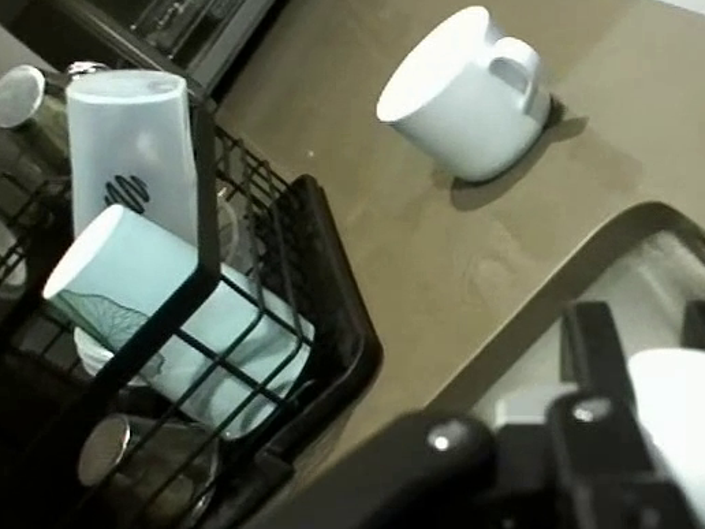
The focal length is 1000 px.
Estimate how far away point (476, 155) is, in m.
0.591
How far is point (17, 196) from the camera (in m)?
0.806
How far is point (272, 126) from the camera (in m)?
1.126
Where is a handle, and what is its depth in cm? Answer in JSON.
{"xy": [513, 64], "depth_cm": 55.3}
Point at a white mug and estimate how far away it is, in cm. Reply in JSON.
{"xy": [463, 99], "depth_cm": 56.5}
